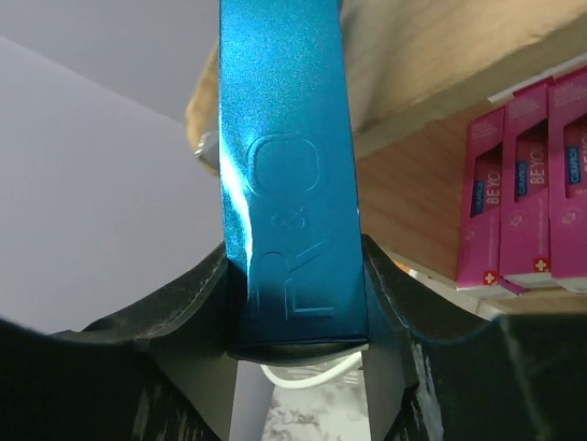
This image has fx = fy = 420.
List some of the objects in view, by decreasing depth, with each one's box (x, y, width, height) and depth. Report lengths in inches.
1. pink toothpaste box: [457, 108, 65, 190]; 12.4 in
2. pink toothpaste box: [500, 79, 57, 209]; 11.6 in

